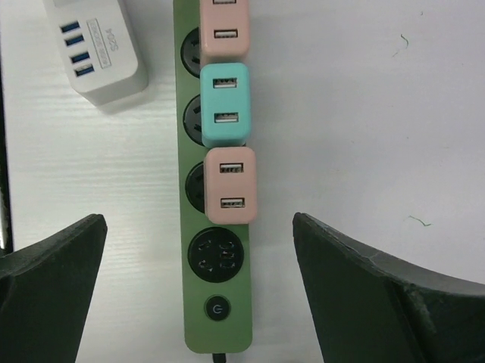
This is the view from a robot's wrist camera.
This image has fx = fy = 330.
Question: Treated as a south-up map, would the pale pink plug @ (225, 35) lie to the north of the teal plug @ (225, 94)?
Answer: no

Question: Suppose a haze effect is added that grows stronger toward the top of the picture; which of the teal plug @ (225, 94) or the pale pink plug @ (225, 35) looks hazier?
Answer: the pale pink plug

